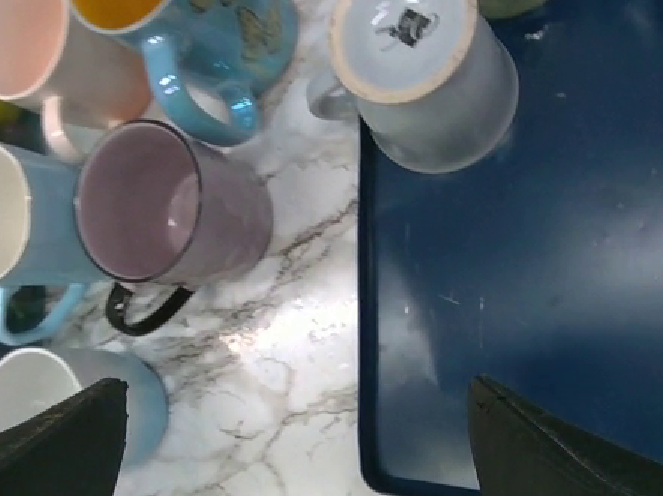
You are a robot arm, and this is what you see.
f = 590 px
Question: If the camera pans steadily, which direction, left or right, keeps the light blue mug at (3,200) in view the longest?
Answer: left

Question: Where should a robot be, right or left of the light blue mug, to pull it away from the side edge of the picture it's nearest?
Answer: right

